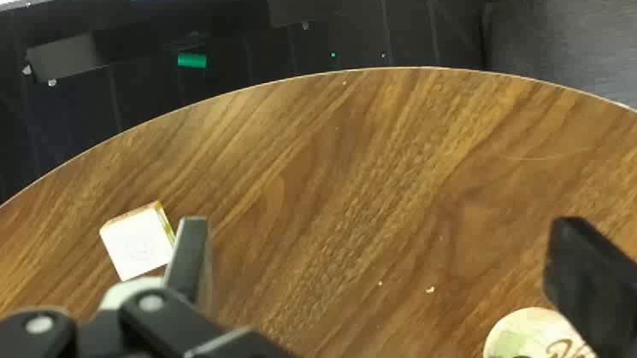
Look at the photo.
**Question:** What's the depth of the point at column 478, row 115 in this frame (cm)? Round it.
**Answer:** 37

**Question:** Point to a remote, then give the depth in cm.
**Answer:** No remote in view

**Question:** Camera distance of the point at column 281, row 14 (cm)? Round it.
**Answer:** 131

**Question:** What distance is the table near column 354, row 150 from the camera at (cm)? Round it.
**Answer:** 36

